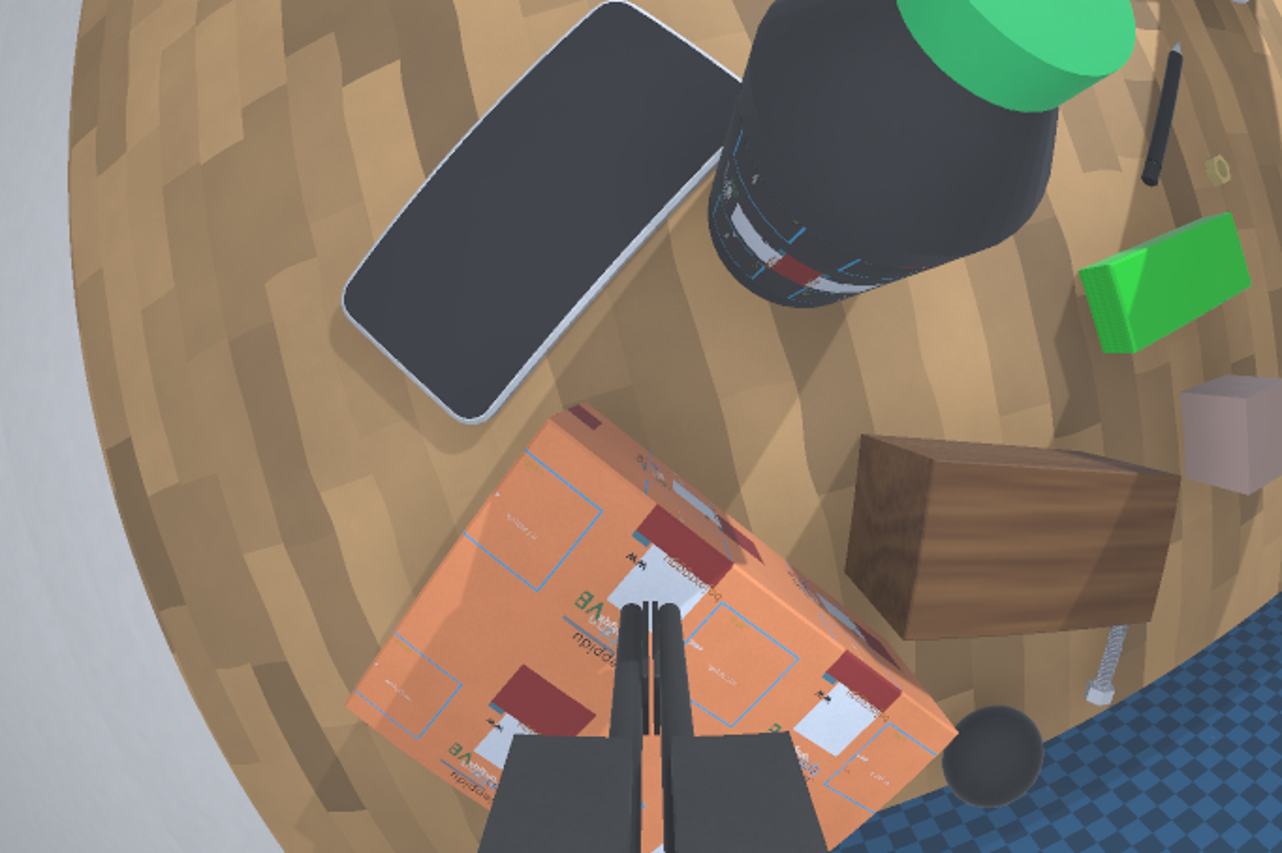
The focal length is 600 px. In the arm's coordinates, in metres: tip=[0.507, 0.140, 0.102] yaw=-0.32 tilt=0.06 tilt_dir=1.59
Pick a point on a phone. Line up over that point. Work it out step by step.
Phone: at (542, 207)
Spot straight below the gripper: (651, 608)
Offset right in the image ≈ -0.034 m
Offset up in the image ≈ 0.105 m
Image right, in the arm's axes = (cos(yaw), sin(yaw)) = (cos(-0.32), sin(-0.32)) = (0.949, -0.315)
Image up, in the arm's axes = (-sin(yaw), cos(yaw)) = (0.315, 0.949)
Move = offset right × image right + offset up × image up = -0.034 × (0.949, -0.315) + 0.105 × (0.315, 0.949) = (0.001, 0.110) m
Target = tip + move = (0.507, 0.140) + (0.001, 0.110) = (0.508, 0.250) m
Length of the move = √(0.001² + 0.110²) = 0.110 m
Lined up before moving (within 0.02 m)? 0.110 ≥ 0.02, so no
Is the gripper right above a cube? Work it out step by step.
Cube: at (1237, 431)
Spot straight below the gripper: (651, 608)
Offset right in the image ≈ 0.228 m
Offset up in the image ≈ 0.037 m
Image right, in the arm's axes = (cos(yaw), sin(yaw)) = (cos(-0.32), sin(-0.32)) = (0.949, -0.315)
Image up, in the arm's axes = (-sin(yaw), cos(yaw)) = (0.315, 0.949)
Move = offset right × image right + offset up × image up = 0.228 × (0.949, -0.315) + 0.037 × (0.315, 0.949) = (0.228, -0.037) m
Target = tip + move = (0.507, 0.140) + (0.228, -0.037) = (0.735, 0.103) m
Length of the move = √(0.228² + (-0.037)²) = 0.231 m
Lined up (within 0.02 m)? 0.231 ≥ 0.02, so no
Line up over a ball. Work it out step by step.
Ball: at (993, 756)
Spot straight below the gripper: (651, 608)
Offset right in the image ≈ 0.120 m
Offset up in the image ≈ -0.079 m
Image right, in the arm's axes = (cos(yaw), sin(yaw)) = (cos(-0.32), sin(-0.32)) = (0.949, -0.315)
Image up, in the arm's axes = (-sin(yaw), cos(yaw)) = (0.315, 0.949)
Move = offset right × image right + offset up × image up = 0.120 × (0.949, -0.315) + (-0.079) × (0.315, 0.949) = (0.089, -0.113) m
Target = tip + move = (0.507, 0.140) + (0.089, -0.113) = (0.596, 0.027) m
Length of the move = √(0.089² + (-0.113)²) = 0.144 m
Lined up before moving (within 0.02 m)? 0.144 ≥ 0.02, so no
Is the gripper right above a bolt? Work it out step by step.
Bolt: at (1100, 684)
Spot straight below the gripper: (651, 608)
Offset right in the image ≈ 0.193 m
Offset up in the image ≈ -0.076 m
Image right, in the arm's axes = (cos(yaw), sin(yaw)) = (cos(-0.32), sin(-0.32)) = (0.949, -0.315)
Image up, in the arm's axes = (-sin(yaw), cos(yaw)) = (0.315, 0.949)
Move = offset right × image right + offset up × image up = 0.193 × (0.949, -0.315) + (-0.076) × (0.315, 0.949) = (0.159, -0.133) m
Target = tip + move = (0.507, 0.140) + (0.159, -0.133) = (0.666, 0.007) m
Length of the move = √(0.159² + (-0.133)²) = 0.207 m
Lined up (within 0.02 m)? 0.207 ≥ 0.02, so no
